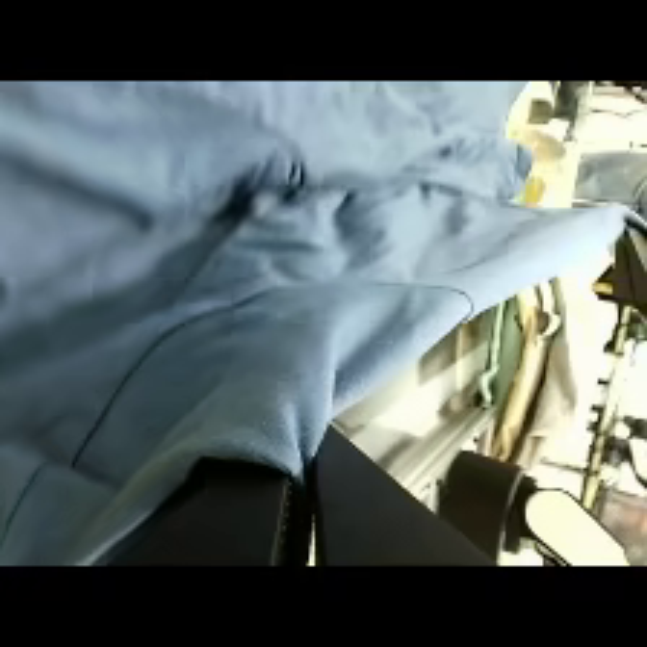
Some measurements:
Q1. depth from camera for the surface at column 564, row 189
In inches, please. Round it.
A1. 40 in

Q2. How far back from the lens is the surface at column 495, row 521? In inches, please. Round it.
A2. 28 in

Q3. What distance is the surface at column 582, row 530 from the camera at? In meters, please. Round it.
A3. 0.68 m

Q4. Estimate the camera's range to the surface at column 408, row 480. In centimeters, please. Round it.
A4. 68 cm

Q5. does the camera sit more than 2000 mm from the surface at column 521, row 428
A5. no

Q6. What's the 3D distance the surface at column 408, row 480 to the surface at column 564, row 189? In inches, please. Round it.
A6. 22 in

